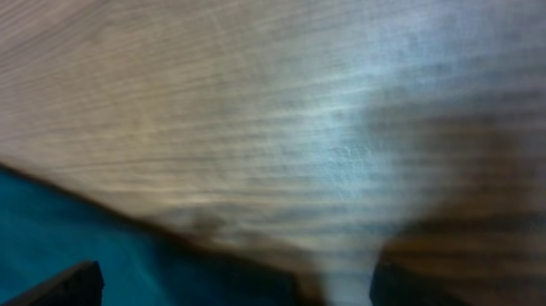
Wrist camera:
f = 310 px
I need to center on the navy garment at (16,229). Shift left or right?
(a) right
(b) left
(b) left
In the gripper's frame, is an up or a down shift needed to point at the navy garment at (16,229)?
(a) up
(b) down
(b) down
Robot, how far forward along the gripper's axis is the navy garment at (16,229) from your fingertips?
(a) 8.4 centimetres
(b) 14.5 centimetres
(a) 8.4 centimetres
